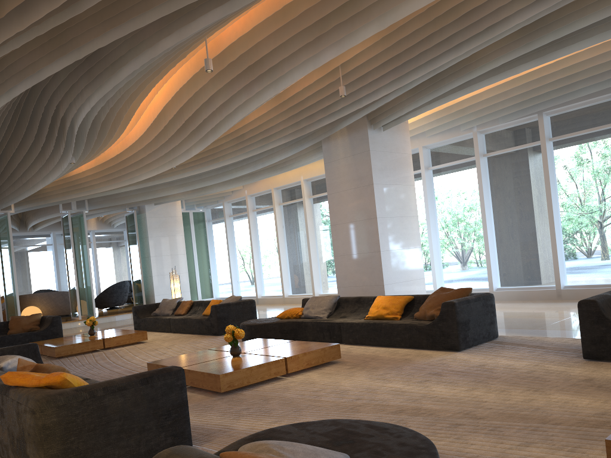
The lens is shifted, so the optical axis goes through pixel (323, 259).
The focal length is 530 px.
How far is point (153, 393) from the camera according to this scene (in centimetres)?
342

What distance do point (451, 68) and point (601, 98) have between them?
3.43m

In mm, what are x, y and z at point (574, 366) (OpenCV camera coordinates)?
(2259, 965, 4772)

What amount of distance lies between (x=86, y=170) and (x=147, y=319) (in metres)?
4.06

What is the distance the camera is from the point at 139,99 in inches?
327

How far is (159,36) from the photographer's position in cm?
536

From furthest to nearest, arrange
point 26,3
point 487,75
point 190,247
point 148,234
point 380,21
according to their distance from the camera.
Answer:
point 190,247, point 148,234, point 487,75, point 380,21, point 26,3

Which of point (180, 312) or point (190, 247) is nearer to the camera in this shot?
point (180, 312)

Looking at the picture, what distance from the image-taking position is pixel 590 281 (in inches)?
379

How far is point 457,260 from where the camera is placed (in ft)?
38.2

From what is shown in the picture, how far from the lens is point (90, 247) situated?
23.0 meters

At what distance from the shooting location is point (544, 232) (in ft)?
33.4

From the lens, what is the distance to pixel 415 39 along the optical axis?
6526mm

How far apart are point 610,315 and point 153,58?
17.6 ft

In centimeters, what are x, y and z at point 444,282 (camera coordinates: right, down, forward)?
(272, 52, 1194)

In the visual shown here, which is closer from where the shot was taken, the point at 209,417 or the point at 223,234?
the point at 209,417

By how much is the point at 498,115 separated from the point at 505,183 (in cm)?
137

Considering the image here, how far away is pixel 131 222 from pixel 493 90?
12.2 meters

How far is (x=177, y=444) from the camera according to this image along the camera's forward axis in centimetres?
351

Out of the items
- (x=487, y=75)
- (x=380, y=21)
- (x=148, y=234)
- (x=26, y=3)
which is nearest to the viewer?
(x=26, y=3)

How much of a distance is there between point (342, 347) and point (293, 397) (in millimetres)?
2369

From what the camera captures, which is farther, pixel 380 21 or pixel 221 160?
pixel 221 160

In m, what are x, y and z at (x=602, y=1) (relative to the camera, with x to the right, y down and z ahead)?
(3.00, -2.77, 5.68)
